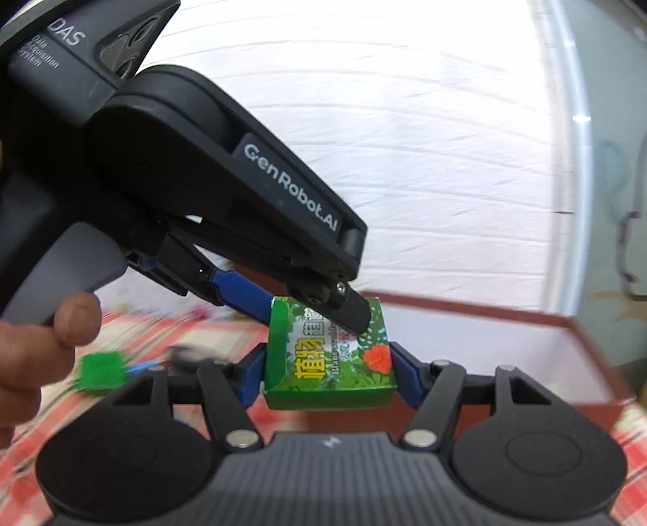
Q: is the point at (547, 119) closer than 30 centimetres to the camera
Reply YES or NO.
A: NO
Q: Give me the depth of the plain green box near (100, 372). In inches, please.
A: Maybe 11.0 inches.
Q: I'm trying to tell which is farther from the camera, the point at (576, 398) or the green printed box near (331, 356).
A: Farther: the point at (576, 398)
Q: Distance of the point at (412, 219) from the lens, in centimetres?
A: The camera is 52.7 centimetres from the point at (412, 219).
